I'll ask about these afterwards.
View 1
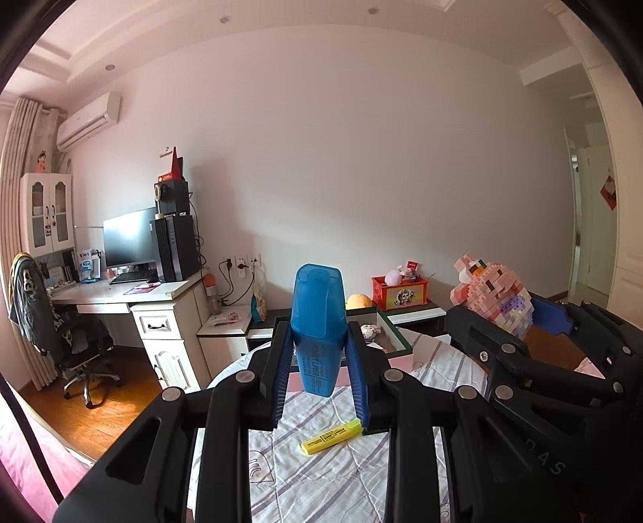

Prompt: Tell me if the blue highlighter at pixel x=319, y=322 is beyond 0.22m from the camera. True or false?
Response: false

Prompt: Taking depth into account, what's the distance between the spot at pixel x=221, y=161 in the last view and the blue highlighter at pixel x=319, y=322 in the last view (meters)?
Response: approximately 1.61m

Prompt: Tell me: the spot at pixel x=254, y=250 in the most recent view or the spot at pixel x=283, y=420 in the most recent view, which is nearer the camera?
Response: the spot at pixel x=283, y=420 in the most recent view

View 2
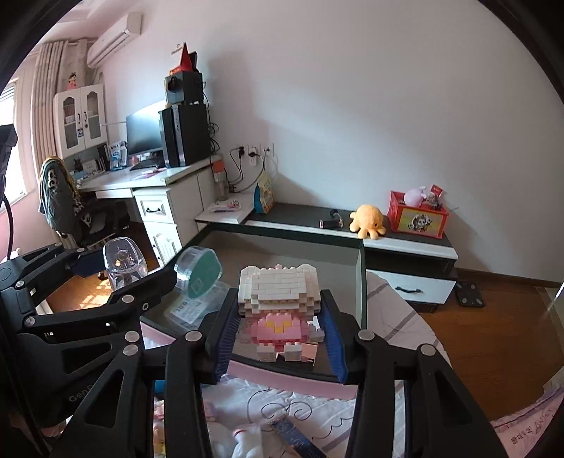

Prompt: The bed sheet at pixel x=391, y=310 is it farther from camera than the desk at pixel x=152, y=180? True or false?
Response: false

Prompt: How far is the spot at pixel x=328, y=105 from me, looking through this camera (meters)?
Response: approximately 0.99m

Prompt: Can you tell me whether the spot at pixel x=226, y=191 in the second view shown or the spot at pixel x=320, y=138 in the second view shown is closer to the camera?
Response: the spot at pixel x=320, y=138 in the second view shown

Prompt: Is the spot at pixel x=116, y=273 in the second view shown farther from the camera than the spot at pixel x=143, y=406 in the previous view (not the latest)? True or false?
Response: false

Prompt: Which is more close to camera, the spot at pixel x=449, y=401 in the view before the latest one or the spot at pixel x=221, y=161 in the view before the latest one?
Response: the spot at pixel x=449, y=401 in the view before the latest one

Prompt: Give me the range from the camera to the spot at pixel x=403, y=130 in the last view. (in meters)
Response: approximately 0.93m

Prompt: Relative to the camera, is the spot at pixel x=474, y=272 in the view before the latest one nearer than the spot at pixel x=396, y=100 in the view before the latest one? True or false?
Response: true

